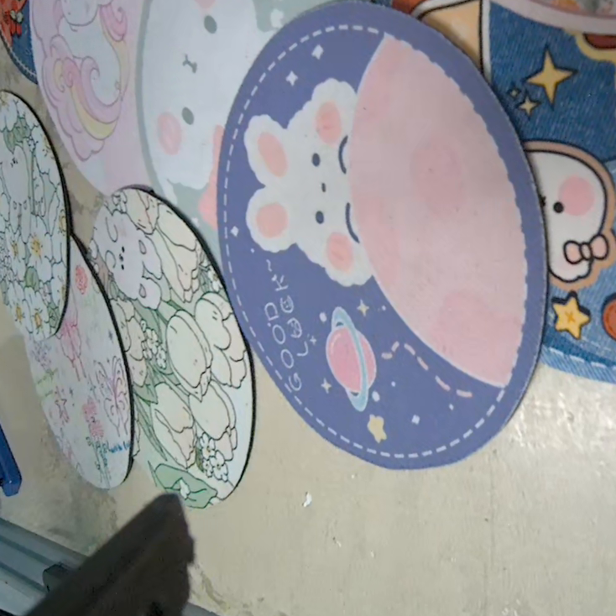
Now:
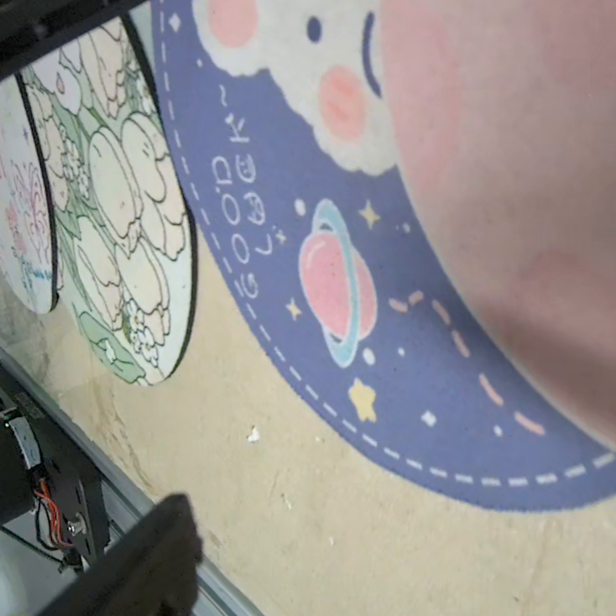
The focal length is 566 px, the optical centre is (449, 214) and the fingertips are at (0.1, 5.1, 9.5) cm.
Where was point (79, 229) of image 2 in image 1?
[156, 395]
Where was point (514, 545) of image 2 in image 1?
[477, 481]
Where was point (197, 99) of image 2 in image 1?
[252, 272]
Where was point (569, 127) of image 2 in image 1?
[444, 233]
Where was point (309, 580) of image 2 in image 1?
[361, 601]
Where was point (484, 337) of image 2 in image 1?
[433, 353]
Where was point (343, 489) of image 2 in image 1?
[374, 505]
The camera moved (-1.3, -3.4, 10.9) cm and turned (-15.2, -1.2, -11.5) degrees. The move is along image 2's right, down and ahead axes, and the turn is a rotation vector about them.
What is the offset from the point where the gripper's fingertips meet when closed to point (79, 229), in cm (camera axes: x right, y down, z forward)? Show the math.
In image 1: (156, 395)
Lens distortion: small
With the camera's turn undone = (156, 395) rotated by (15.2, 1.2, 11.5) degrees = (166, 182)
Disparity in x = 166 - 79 = 87 px
Pixels from centre = 166 - 449 = -283 px
Depth = (focal length × move right - pixels from centre × move ahead) / disparity = (566 × (-1.3) - (-283) × 10.9) / 87 = (-735.8 - (-3084.7)) / 87 = 2348.9 / 87 = 27.0 cm
Right of the camera = (x - centre x) × depth / focal length = (79 - 449) × 27.0 / 566 = -17.7 cm
Down from the camera = (y - centre y) × depth / focal length = (229 - 214) × 27.0 / 566 = 0.7 cm
From the fingertips = (right, down, depth) - fingertips = (-17.7, 0.7, 27.0) - (0.1, 5.1, 9.5) = (-17.8, -4.4, 17.5) cm
Between the fingers? no
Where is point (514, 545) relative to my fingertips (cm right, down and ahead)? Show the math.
In image 1: (477, 481)
Lens distortion: small
With the camera's turn undone = (477, 481) rotated by (15.2, 1.2, 11.5) degrees = (451, 317)
Disparity in y = 317 - 545 = -228 px
Pixels from centre = 317 - 214 = 103 px
Depth = (focal length × move down - pixels from centre × move ahead) / disparity = (566 × (-3.4) - 103 × 10.9) / (-228) = (-1924.4 - 1122.7) / (-228) = -3047.1 / (-228) = 13.4 cm
Right of the camera ≈ 1.5 cm
Down from the camera ≈ 7.4 cm
From the fingertips = (right, down, depth) - fingertips = (1.5, 7.4, 13.4) - (0.1, 5.1, 9.5) = (1.4, 2.3, 3.9) cm
Between the fingers? no
